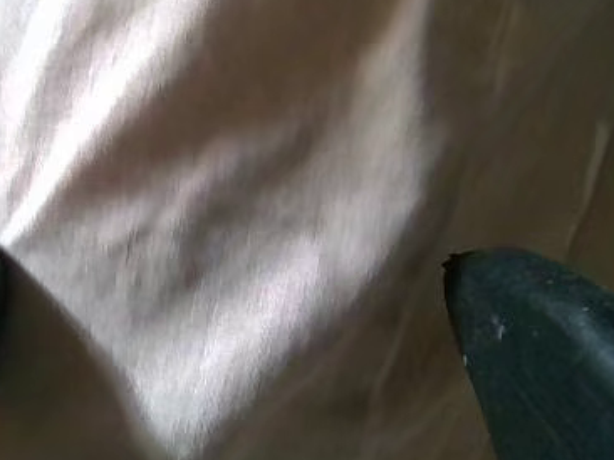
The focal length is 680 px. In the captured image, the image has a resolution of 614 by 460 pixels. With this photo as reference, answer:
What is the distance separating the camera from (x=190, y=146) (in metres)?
0.089

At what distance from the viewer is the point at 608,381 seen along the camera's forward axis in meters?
0.069

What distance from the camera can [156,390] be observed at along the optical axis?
0.308 feet

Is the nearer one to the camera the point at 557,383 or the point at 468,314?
the point at 557,383

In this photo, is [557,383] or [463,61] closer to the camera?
[557,383]

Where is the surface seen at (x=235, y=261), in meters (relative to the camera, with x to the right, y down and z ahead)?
(-0.010, 0.004, 0.094)

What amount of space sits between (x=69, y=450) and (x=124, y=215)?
36mm

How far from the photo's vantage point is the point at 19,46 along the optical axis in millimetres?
84

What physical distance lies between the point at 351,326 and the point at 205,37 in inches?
1.80

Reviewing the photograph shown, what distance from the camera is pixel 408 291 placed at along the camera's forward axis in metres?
0.106

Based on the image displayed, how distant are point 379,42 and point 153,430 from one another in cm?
6.2

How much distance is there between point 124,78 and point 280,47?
21 millimetres

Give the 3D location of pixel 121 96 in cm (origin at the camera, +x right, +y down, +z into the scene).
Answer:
(-2.4, -1.7, 8.5)

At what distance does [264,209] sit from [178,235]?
1.2 centimetres

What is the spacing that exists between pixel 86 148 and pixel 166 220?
0.015 meters

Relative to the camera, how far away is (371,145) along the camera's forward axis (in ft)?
0.310

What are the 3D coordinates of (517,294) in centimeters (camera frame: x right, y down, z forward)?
(2.6, 0.8, 8.7)

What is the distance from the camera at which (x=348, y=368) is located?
104mm

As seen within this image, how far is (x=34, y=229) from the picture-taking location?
3.55 inches

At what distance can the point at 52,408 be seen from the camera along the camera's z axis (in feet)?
0.309
